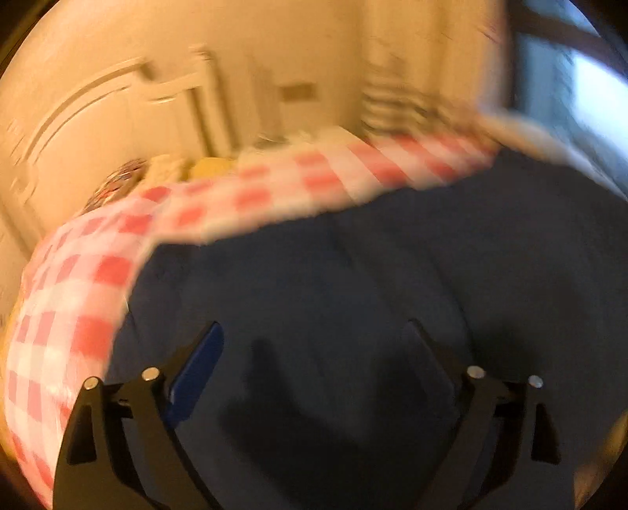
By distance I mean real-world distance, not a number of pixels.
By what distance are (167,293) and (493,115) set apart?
0.922 meters

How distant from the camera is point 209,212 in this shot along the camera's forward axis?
37.8 cm

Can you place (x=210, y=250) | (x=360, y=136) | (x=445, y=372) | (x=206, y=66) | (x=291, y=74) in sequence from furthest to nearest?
(x=360, y=136)
(x=291, y=74)
(x=206, y=66)
(x=210, y=250)
(x=445, y=372)

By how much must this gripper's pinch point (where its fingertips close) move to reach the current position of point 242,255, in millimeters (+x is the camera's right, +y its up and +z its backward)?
(-67, 38, -96)

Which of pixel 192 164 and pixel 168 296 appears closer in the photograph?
pixel 168 296

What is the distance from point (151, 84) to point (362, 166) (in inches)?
40.45

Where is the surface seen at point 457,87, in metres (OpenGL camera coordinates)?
(0.377, 0.448, -0.429)

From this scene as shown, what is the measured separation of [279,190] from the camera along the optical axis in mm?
389

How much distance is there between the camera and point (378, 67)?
689 mm

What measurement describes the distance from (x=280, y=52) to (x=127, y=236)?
100.7 centimetres

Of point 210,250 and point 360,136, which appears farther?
point 360,136

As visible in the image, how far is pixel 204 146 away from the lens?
975mm

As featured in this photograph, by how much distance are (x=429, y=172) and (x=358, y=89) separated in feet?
2.976

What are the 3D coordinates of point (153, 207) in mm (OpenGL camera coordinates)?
(-315, 102, -398)

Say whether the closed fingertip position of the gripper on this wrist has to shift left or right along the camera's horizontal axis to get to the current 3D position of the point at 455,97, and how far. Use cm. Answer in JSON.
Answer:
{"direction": "right", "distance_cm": 37.7}

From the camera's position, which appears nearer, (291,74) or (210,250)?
(210,250)

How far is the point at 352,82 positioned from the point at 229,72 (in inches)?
23.14

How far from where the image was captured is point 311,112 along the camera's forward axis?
3.370 feet

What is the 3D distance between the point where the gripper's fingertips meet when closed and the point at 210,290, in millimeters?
113

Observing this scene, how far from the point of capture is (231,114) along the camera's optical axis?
0.939 m

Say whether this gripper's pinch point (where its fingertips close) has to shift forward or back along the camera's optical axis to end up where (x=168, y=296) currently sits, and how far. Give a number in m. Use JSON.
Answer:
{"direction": "forward", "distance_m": 0.065}

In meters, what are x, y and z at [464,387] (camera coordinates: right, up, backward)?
(0.053, -0.045, -0.064)

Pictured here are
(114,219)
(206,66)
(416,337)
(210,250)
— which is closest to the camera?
(416,337)

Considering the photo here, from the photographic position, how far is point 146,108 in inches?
29.18

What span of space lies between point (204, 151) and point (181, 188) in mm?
669

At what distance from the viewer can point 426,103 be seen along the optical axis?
2.057ft

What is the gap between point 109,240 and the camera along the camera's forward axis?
0.306 meters
